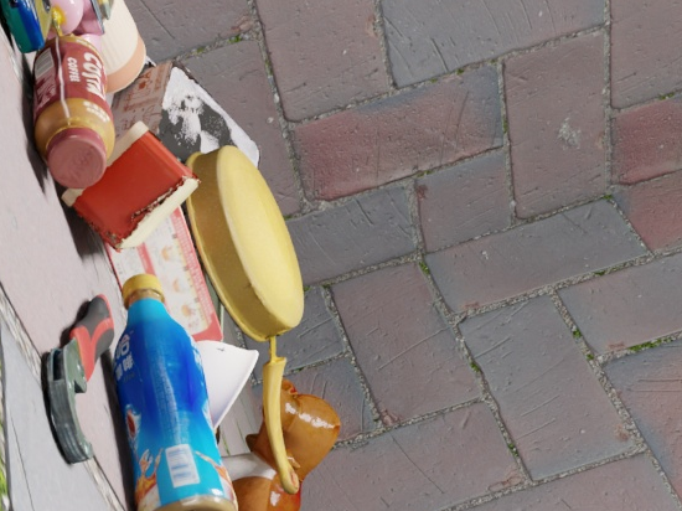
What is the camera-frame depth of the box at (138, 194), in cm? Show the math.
Opposite edges: (170, 151), (93, 230)
Real size parallel to the image plane ~ 8.9 cm
Apparent size = sqrt((170 - 93)**2 + (230 - 151)**2) = 110 px
Focal length ~ 1140 px
Distance from the camera = focal length * real size / apparent size = 1140 * 8.9 / 110 = 92.2 cm
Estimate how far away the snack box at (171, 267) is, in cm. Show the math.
Opposite edges: (174, 210), (221, 340)
Real size parallel to the image plane ~ 12.7 cm
Apparent size = sqrt((221 - 174)**2 + (340 - 210)**2) = 138 px
Distance from the camera = focal length * real size / apparent size = 1140 * 12.7 / 138 = 104.9 cm
